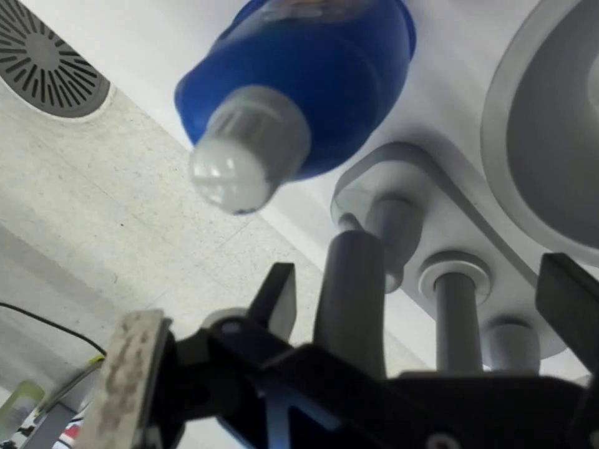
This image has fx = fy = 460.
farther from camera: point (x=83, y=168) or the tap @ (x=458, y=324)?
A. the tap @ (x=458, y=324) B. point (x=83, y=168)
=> B. point (x=83, y=168)
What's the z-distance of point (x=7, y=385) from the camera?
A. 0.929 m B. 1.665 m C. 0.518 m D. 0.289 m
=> B. 1.665 m
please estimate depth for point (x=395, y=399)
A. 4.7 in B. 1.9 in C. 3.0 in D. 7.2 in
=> C. 3.0 in
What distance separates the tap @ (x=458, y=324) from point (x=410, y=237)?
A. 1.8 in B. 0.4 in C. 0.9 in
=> A. 1.8 in
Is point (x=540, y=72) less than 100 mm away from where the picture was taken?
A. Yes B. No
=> B. No
